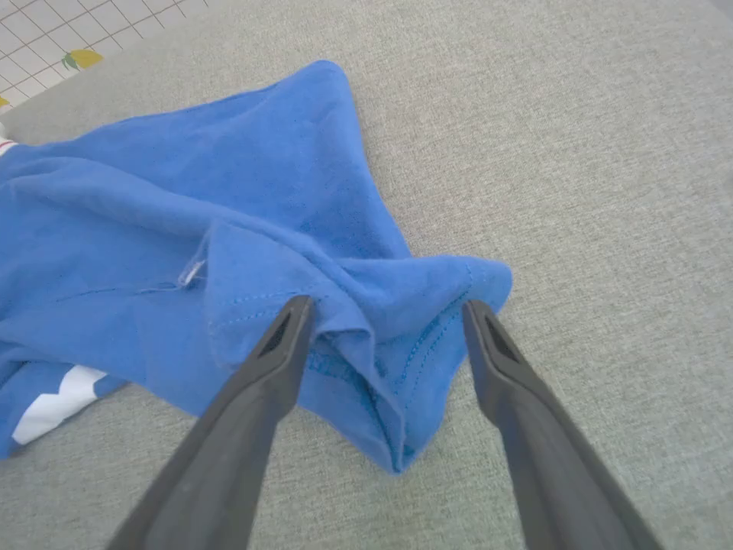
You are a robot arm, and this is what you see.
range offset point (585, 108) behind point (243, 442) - 10.7 cm
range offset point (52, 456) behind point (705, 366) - 4.2 cm
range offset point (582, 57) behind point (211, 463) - 12.4 cm
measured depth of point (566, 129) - 17.1 cm
